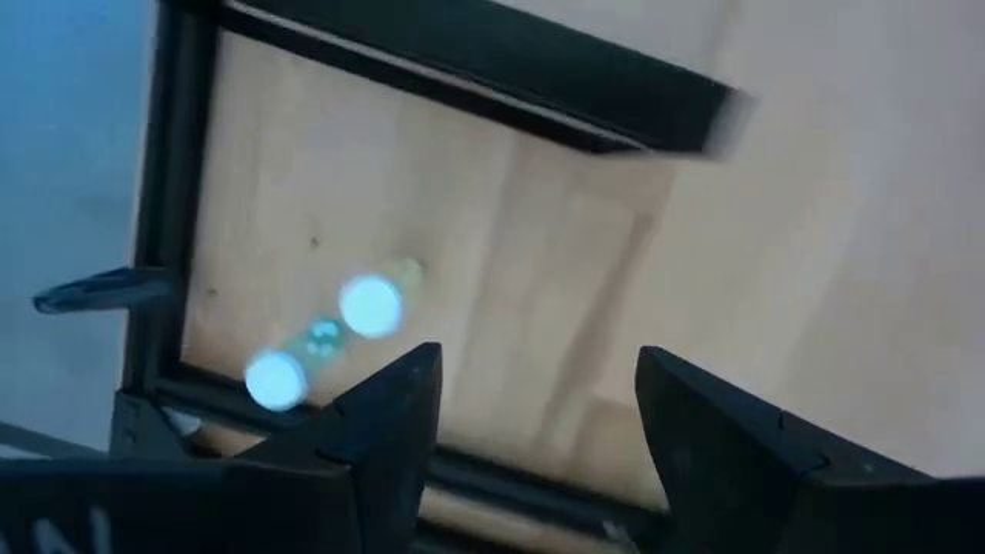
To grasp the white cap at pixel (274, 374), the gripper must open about 2.9 centimeters.
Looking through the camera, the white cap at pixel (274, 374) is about 22.9 centimeters away.
